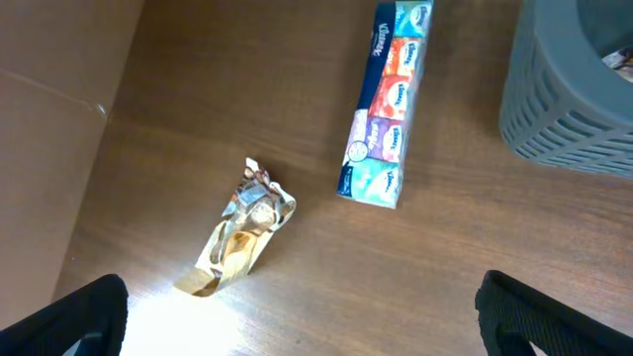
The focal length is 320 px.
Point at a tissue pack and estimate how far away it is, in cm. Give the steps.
Position in the image: (386, 104)
Edges: (360, 95), (411, 104)
Size in the image = sqrt((411 - 360)**2 + (104 - 95)**2) = 52 px
Actual size ~ 6.5 cm
Depth = focal length * actual size / size in the image = 320 * 6.5 / 52 = 40.0 cm
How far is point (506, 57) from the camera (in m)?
0.426
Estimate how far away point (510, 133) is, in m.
0.342
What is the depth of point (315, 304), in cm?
44.7
